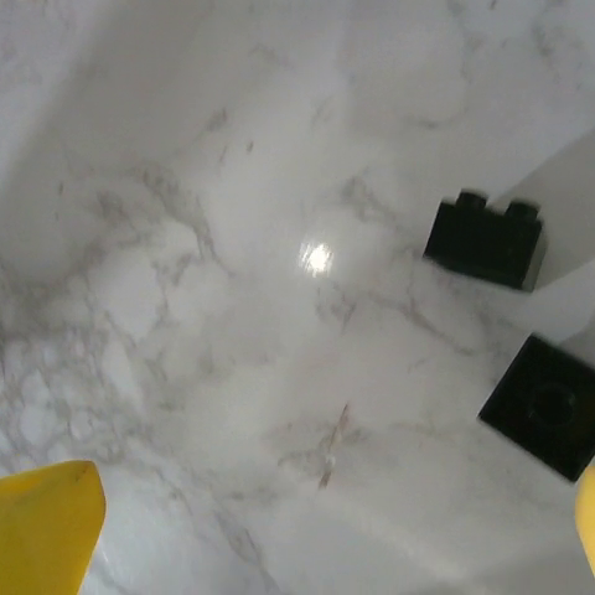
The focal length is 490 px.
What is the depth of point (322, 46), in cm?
21.5
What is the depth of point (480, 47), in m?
0.184
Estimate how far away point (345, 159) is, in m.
0.205
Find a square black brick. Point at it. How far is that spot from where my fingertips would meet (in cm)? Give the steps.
Where the fingertips would meet: pixel (340, 489), depth ≈ 9.3 cm
Square black brick: pixel (555, 405), depth ≈ 14.2 cm
Forward = object depth - fingertip depth = 14.2 - 9.3 = 4.9 cm
Right of the fingertips ≈ 6.3 cm
Down from the fingertips ≈ -0.6 cm
Straight-line distance = sqrt(forward^2 + right^2 + down^2) = sqrt(4.9^2 + 6.3^2 + (-0.6)^2) = 8.0 cm
